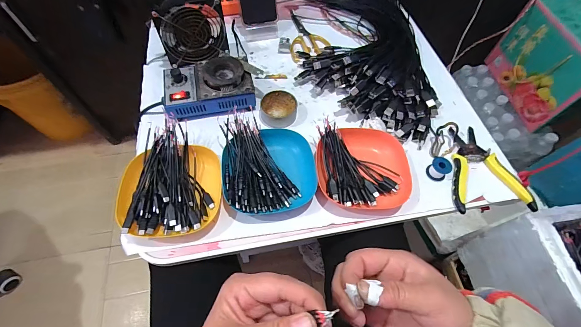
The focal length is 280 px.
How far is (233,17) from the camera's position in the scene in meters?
0.64

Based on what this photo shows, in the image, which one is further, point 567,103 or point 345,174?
point 567,103

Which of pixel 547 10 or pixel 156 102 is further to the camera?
pixel 547 10

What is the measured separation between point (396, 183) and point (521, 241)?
0.791ft

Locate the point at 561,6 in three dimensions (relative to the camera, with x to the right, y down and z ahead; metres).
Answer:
(0.725, -0.420, 0.761)

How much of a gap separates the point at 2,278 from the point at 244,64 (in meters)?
0.91

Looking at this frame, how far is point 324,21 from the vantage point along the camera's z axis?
64.9cm

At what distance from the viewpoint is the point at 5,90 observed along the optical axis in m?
0.90

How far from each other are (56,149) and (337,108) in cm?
113.7

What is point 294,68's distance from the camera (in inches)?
22.43

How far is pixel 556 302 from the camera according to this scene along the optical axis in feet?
1.38

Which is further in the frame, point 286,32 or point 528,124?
point 528,124

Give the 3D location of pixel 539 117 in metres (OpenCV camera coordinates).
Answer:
(0.708, -0.132, 0.808)

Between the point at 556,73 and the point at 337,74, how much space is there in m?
0.68

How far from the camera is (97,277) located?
0.85 m

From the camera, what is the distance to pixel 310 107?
0.52 metres

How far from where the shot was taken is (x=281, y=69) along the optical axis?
1.870ft

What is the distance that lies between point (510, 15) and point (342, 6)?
1.924ft

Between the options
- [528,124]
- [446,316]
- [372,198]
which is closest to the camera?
[446,316]

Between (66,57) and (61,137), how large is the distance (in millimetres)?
493

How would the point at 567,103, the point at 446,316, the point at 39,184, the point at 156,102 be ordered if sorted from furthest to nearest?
the point at 39,184 → the point at 567,103 → the point at 156,102 → the point at 446,316

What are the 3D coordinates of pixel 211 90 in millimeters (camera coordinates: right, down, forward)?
(-133, -124, 480)

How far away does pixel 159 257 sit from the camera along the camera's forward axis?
37.9 centimetres
